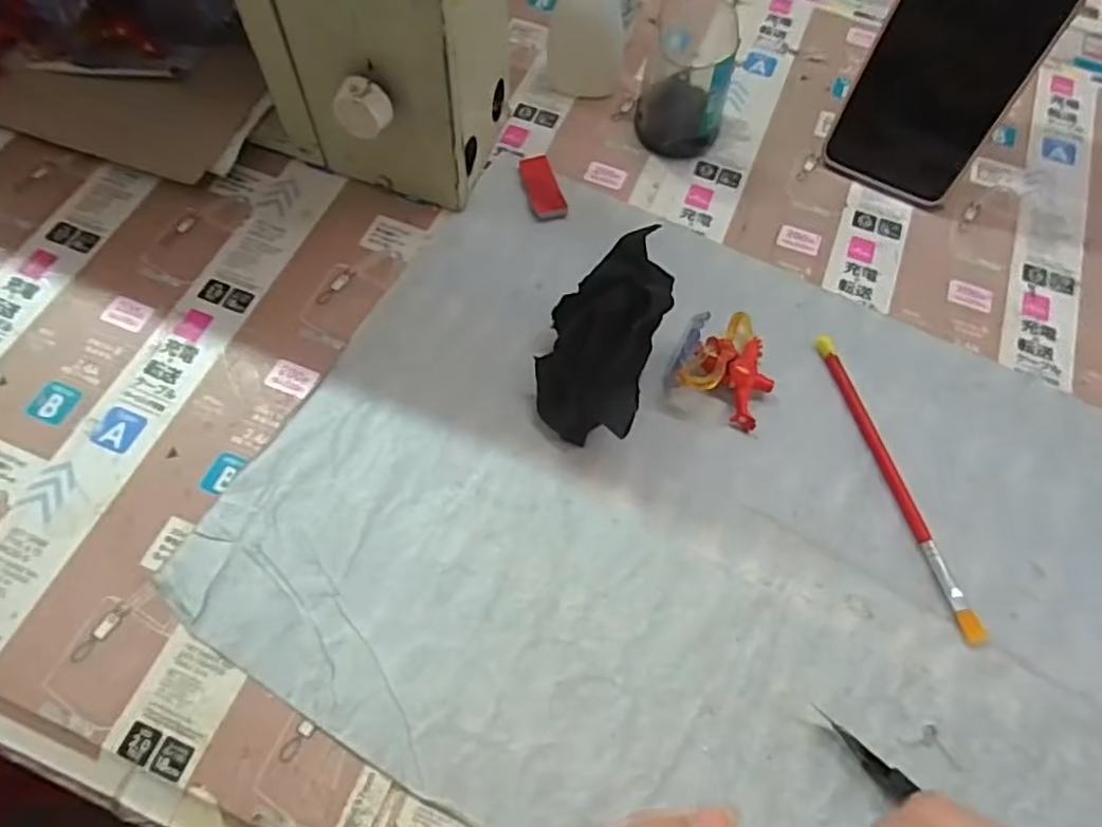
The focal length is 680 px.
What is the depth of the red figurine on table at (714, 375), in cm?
33.3
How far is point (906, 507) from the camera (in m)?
0.32
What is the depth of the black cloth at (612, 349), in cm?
31.7
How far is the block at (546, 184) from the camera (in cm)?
39.4
